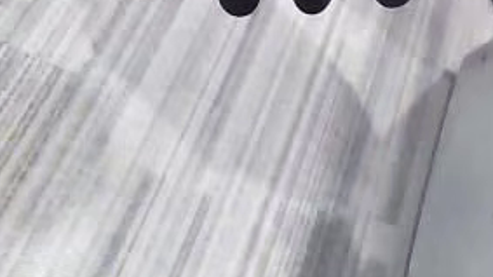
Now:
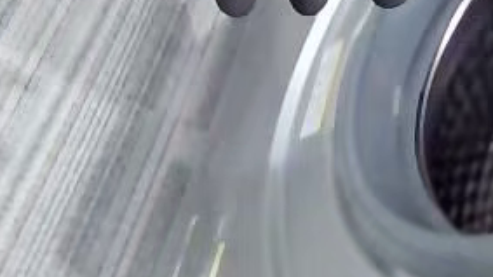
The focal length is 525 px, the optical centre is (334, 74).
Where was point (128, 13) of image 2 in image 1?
[319, 113]
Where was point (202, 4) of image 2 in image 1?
[381, 98]
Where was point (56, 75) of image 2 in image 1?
[265, 176]
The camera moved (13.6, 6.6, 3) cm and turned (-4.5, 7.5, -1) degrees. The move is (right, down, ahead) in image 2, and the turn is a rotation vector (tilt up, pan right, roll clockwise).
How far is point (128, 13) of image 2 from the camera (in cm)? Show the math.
Match in image 1: (319, 113)
Lens distortion: small
Corrected for the turn = (319, 113) rotated by (4.5, -7.5, 1) degrees = (249, 71)
Shift in x = 249 - 128 = 121 px
Pixels from centre = 249 - 334 = -85 px
Depth = (focal length * move right - pixels from centre * move ahead) / shift = (525 * 13.6 - (-85) * 3) / 121 = (7140 - (-255)) / 121 = 7395 / 121 = 61.1 cm
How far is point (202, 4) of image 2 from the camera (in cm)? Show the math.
Match in image 1: (381, 98)
Lens distortion: small
Corrected for the turn = (381, 98) rotated by (4.5, -7.5, 1) degrees = (312, 57)
Shift in x = 312 - 202 = 110 px
Pixels from centre = 312 - 334 = -22 px
Depth = (focal length * move right - pixels from centre * move ahead) / shift = (525 * 13.6 - (-22) * 3) / 110 = (7140 - (-66)) / 110 = 7206 / 110 = 65.5 cm
